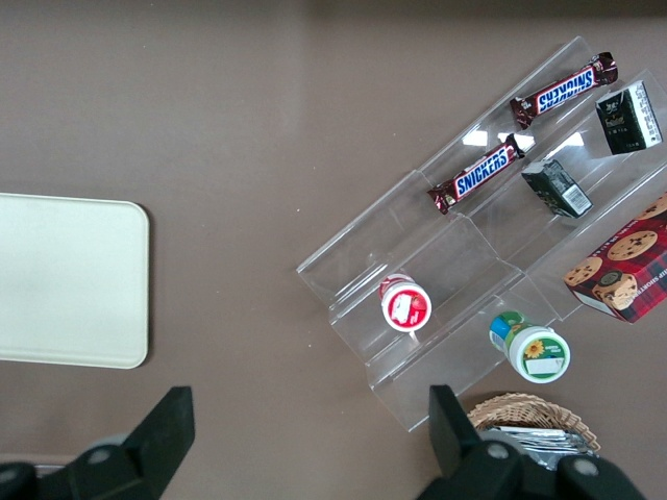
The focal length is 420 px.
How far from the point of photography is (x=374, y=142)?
1.921 feet

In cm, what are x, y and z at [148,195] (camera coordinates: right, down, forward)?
(-27.9, -7.5, 60.4)

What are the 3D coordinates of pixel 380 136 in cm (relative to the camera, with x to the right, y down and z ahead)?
(5.8, -15.6, 58.5)

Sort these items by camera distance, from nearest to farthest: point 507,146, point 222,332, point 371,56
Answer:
point 507,146, point 371,56, point 222,332

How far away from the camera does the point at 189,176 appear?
0.598 m

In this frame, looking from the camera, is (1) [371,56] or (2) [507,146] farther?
(1) [371,56]

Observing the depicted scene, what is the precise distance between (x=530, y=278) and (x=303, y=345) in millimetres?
328

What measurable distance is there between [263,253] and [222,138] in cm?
17.5

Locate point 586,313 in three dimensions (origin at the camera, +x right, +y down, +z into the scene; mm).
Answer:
(352, 95, 596)

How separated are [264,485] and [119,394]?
267 mm

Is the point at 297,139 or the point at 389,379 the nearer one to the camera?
the point at 389,379

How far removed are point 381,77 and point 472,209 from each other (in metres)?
0.224

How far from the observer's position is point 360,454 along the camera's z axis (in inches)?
25.13

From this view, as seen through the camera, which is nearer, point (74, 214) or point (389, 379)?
point (389, 379)

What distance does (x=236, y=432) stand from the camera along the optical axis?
644 mm

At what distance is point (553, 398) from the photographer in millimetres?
609

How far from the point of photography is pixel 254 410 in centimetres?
63.8

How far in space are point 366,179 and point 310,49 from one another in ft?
0.637

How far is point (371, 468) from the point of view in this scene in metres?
0.640

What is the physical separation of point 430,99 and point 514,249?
9.55 inches

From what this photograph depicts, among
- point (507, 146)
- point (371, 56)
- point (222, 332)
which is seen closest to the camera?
point (507, 146)

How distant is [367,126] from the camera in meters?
0.583

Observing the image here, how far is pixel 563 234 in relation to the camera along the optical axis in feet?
1.866
